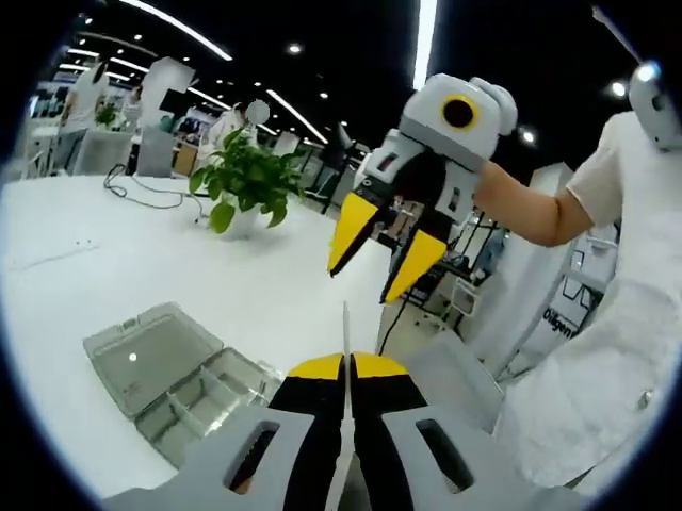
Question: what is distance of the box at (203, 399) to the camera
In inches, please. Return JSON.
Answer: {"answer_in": 6.8}

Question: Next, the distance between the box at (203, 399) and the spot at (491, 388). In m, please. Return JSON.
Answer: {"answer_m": 0.325}

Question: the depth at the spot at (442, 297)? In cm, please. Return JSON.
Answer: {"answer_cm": 267.0}

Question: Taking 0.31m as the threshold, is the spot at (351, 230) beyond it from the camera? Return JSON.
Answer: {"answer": false}

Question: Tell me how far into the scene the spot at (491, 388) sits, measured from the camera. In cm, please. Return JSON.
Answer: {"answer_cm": 18.0}

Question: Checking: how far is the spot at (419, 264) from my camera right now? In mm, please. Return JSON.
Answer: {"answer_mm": 120}

